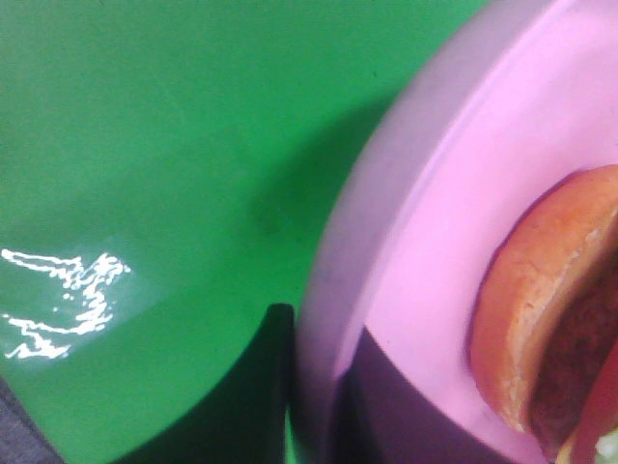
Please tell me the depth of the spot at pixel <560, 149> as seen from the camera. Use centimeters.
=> Approximately 13.9 cm.
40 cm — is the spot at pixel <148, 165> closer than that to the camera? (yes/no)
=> Yes.
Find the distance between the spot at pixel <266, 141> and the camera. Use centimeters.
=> Approximately 23.0 cm.
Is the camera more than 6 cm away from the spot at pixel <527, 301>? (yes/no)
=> Yes.
